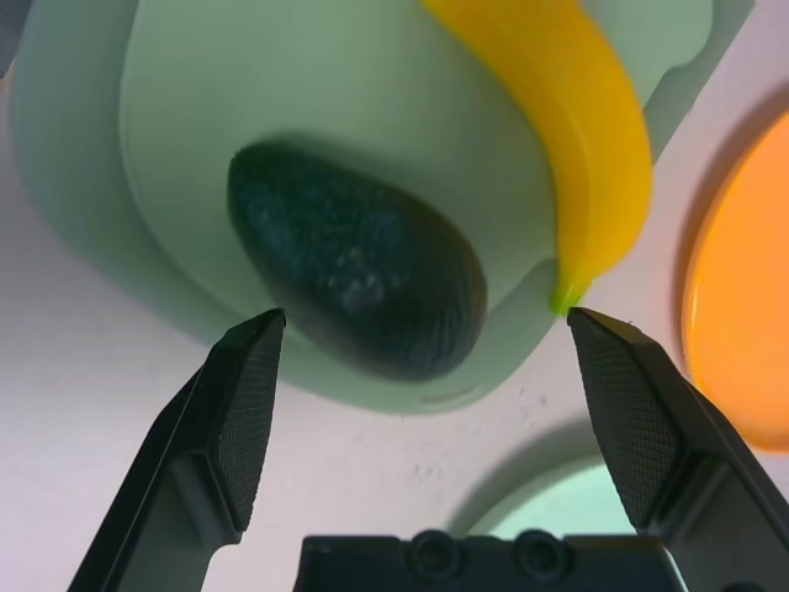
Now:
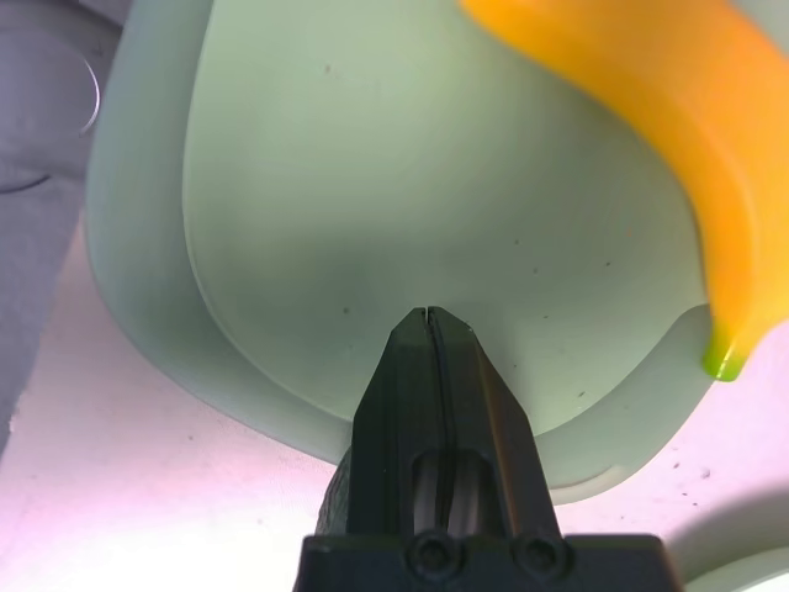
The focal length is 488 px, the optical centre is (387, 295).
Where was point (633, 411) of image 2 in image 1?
[494, 341]
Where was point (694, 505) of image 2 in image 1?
[532, 425]
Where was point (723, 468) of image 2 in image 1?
[555, 395]
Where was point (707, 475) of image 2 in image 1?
[543, 401]
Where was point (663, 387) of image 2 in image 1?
[519, 323]
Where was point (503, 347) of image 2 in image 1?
hidden
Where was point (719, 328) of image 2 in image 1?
[563, 277]
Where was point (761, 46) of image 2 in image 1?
[609, 55]
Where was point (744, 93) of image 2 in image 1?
[596, 89]
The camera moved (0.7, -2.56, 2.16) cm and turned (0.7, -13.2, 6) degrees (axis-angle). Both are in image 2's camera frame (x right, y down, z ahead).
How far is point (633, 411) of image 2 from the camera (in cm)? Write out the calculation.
Match in image 1: (494, 341)
Lens distortion: small
Without the rotation = (494, 341) rotated by (-0.7, 13.2, -6) degrees = (626, 333)
Shift in y = 333 - 411 = -78 px
Pixels from centre = 333 - 295 = 38 px
Depth = (focal length * move down - pixels from centre * move ahead) / shift = (488 * (-2.56) - 38 * 2.16) / (-78) = (-1249.28 - 82.08) / (-78) = -1331.36 / (-78) = 17.1 cm
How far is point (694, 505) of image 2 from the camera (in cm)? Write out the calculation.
Match in image 1: (532, 425)
Lens distortion: small
Without the rotation = (532, 425) rotated by (-0.7, 13.2, -6) degrees = (682, 422)
Shift in y = 422 - 505 = -83 px
Pixels from centre = 422 - 295 = 127 px
Depth = (focal length * move down - pixels from centre * move ahead) / shift = (488 * (-2.56) - 127 * 2.16) / (-83) = (-1249.28 - 274.32) / (-83) = -1523.6 / (-83) = 18.4 cm
